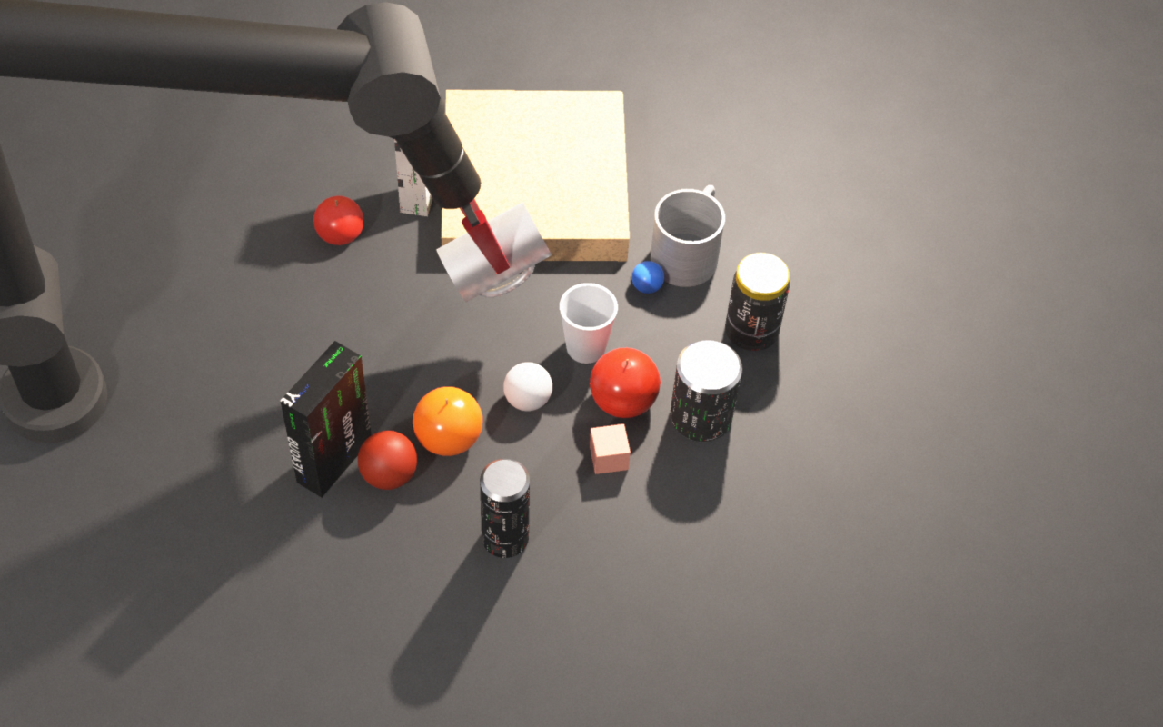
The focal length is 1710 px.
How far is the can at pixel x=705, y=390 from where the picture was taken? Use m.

~1.91 m

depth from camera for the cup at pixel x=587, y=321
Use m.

~2.07 m

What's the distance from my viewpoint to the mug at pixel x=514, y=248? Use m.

~1.93 m

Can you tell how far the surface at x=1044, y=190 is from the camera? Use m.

~2.24 m

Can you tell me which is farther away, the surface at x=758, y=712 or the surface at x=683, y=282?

the surface at x=683, y=282

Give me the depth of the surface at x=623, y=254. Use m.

~2.14 m

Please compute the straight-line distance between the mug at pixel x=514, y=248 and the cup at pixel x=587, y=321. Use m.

~0.18 m

